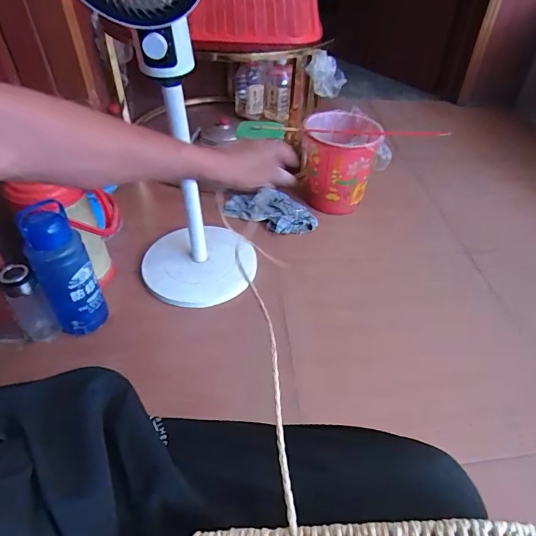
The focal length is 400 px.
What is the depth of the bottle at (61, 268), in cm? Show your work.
Opposite edges: (34, 203), (91, 332)
Actual size: about 29.8 cm
Size in pixels = sqrt((91 - 34)^2 + (332 - 203)^2) = 141 px
Distance = focal length * actual size / size in pixels = 400 * 29.8 / 141 = 84.5 cm
